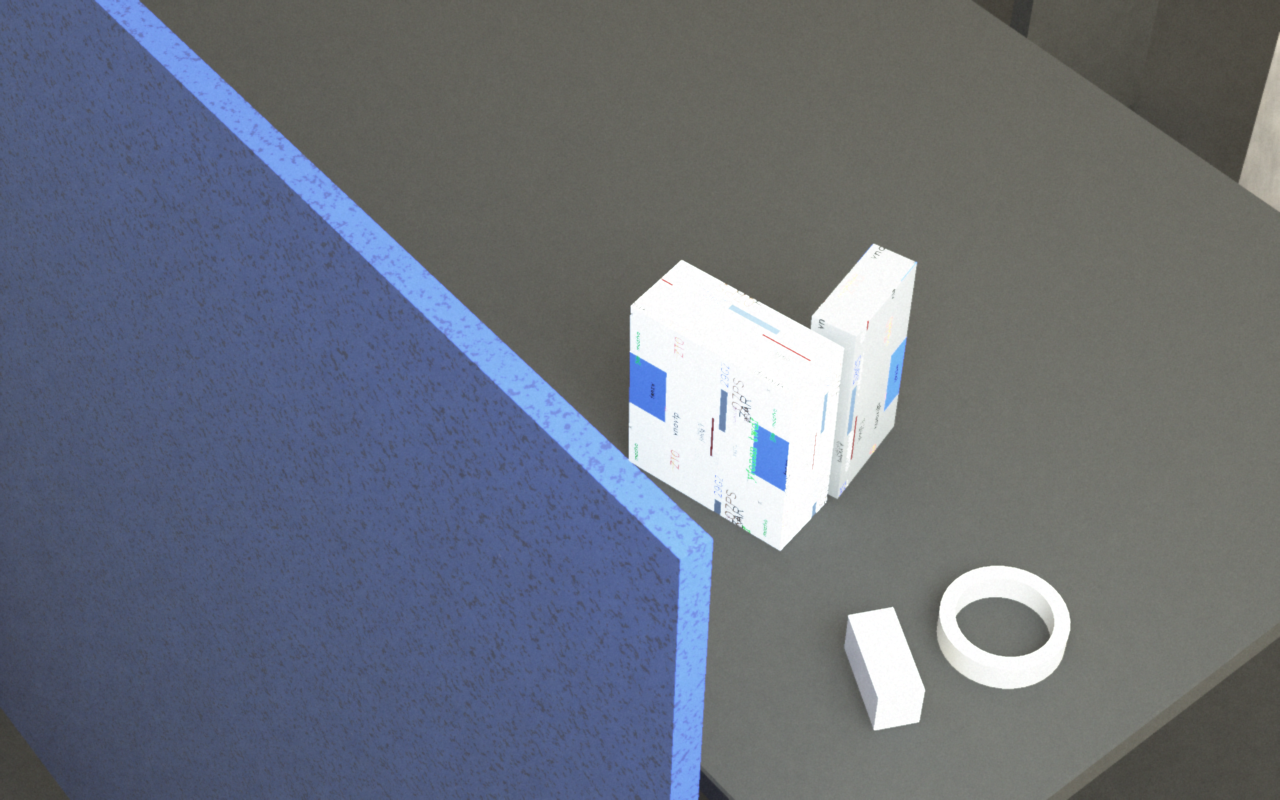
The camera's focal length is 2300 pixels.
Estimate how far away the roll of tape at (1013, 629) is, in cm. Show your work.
Real span: about 9.6 cm
Opposite edges: (940, 611), (1065, 643)
Span in pixels = sqrt((1065 - 940)^2 + (643 - 611)^2) = 129 px
Distance = focal length * real span / span in pixels = 2300 * 9.6 / 129 = 171.2 cm
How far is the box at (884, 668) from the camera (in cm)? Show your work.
Real span: about 8.7 cm
Opposite edges: (864, 613), (904, 724)
Span in pixels = sqrt((904 - 864)^2 + (724 - 613)^2) = 118 px
Distance = focal length * real span / span in pixels = 2300 * 8.7 / 118 = 169.6 cm
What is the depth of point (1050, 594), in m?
1.76
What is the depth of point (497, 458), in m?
1.19
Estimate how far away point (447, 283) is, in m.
2.01
